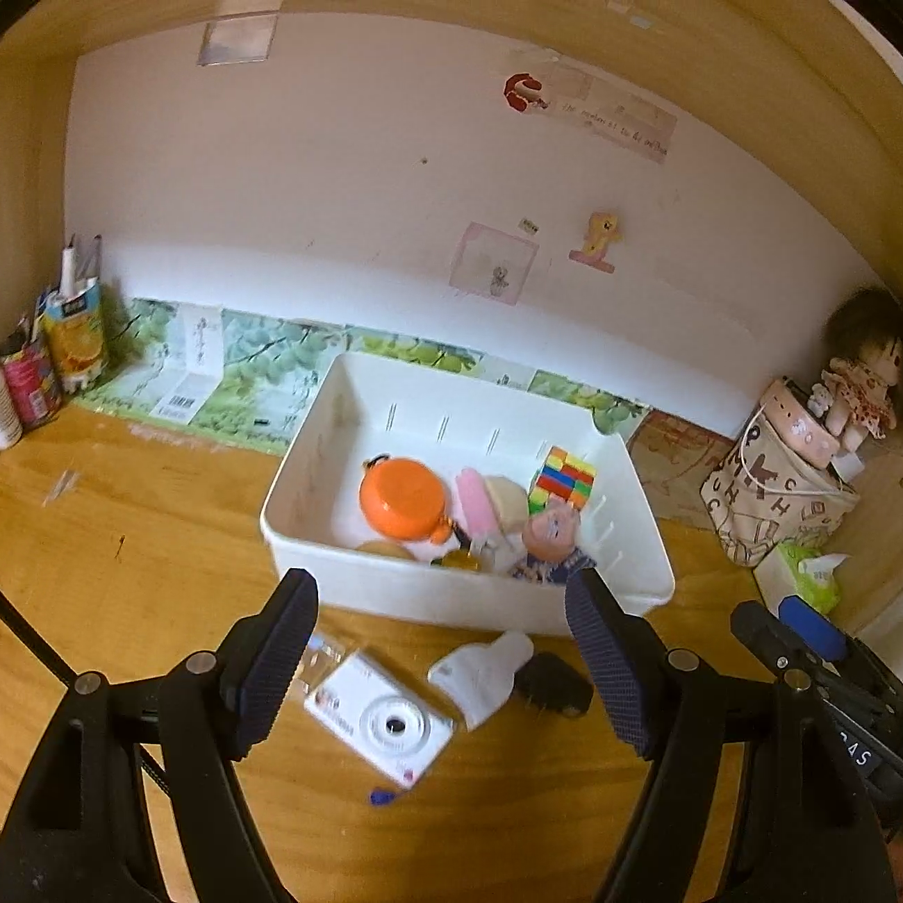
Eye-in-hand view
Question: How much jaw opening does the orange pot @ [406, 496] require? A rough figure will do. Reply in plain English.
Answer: For the orange pot @ [406, 496], the width is 8 centimeters.

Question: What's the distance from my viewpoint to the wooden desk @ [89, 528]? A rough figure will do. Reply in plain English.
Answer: From the viewpoint of this photo, the wooden desk @ [89, 528] is 29 centimeters away.

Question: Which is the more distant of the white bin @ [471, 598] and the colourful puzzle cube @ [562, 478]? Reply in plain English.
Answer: Ranking the white bin @ [471, 598] and the colourful puzzle cube @ [562, 478] by depth, the farther comes out as the colourful puzzle cube.

